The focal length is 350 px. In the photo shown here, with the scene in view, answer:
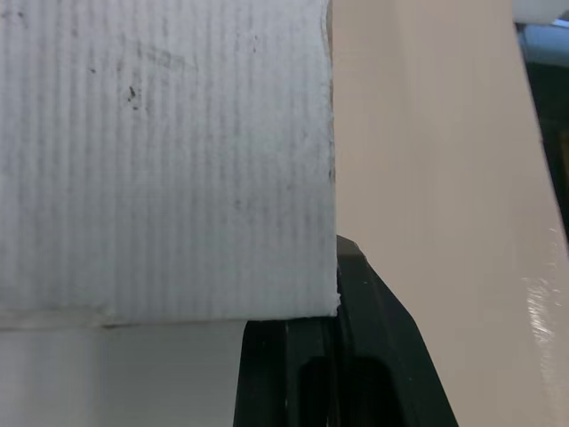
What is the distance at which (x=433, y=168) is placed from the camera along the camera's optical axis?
0.528ft

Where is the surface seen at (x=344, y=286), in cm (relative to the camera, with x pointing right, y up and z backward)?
(1.1, -1.3, -6.5)

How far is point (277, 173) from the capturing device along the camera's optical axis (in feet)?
0.192

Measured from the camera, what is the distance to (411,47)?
6.95 inches

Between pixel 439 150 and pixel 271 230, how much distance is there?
0.437ft

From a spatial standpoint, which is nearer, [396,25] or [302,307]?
[302,307]

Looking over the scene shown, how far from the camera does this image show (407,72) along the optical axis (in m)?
0.172

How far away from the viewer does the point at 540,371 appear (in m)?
0.144

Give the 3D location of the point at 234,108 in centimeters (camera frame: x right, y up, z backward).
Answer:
(-0.9, 1.8, -5.8)

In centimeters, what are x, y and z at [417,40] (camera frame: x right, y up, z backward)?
(6.7, 9.0, -17.9)

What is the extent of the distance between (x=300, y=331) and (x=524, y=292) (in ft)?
0.454

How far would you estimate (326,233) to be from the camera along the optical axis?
60 mm

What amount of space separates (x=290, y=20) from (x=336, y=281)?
4.5 centimetres

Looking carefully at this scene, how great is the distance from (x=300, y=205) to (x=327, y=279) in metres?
0.014

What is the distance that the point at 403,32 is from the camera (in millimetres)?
178

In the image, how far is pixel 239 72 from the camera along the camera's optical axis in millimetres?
59

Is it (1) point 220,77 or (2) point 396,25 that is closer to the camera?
(1) point 220,77

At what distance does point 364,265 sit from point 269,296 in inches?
0.88

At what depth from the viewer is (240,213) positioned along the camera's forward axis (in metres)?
0.058

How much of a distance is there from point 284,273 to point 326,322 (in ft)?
0.039

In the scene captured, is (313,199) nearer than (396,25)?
Yes
